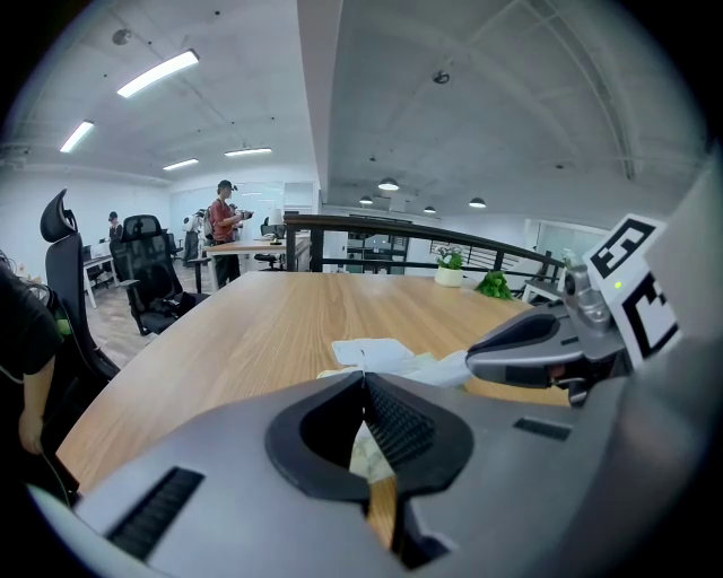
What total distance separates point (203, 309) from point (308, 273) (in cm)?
42.8

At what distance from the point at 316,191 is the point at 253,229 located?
2.195 m

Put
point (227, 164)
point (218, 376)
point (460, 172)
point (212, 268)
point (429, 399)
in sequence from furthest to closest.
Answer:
point (460, 172) → point (227, 164) → point (212, 268) → point (218, 376) → point (429, 399)

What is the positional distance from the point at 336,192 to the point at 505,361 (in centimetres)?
789.1

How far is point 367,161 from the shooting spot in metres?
4.542

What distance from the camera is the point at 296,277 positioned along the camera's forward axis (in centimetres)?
66.5

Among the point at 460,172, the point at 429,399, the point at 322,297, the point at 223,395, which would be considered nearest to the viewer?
the point at 429,399

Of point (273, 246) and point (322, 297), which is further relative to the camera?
point (273, 246)

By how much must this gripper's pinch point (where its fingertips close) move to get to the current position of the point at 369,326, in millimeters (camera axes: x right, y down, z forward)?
(14, 28, 246)

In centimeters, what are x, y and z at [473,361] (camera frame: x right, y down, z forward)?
(10.5, 6.8, 13.3)

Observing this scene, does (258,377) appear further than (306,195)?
No

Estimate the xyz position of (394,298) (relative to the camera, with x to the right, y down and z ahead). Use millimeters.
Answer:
(107, 31, 517)

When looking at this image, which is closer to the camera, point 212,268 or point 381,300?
point 381,300

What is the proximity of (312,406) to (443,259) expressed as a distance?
0.762m

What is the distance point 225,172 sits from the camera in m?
3.572

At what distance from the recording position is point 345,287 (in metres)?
0.584

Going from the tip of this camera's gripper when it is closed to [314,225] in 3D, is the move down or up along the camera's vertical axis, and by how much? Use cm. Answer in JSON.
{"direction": "up", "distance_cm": 38.6}

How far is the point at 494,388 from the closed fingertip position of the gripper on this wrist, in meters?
0.232

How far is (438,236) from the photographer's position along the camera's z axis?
98.9cm

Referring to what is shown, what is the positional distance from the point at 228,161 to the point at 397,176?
5303mm

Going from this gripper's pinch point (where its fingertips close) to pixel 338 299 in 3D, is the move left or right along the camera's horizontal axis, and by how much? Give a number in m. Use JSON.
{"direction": "left", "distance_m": 0.069}

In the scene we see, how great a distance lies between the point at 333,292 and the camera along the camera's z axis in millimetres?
526

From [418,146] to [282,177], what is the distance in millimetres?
3774

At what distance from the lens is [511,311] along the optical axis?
48.4 centimetres

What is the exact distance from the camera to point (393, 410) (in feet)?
0.235

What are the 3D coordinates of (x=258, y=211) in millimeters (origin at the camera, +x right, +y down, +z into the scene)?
(-2990, -2271, 4371)

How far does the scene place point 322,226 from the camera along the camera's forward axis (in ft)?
2.828
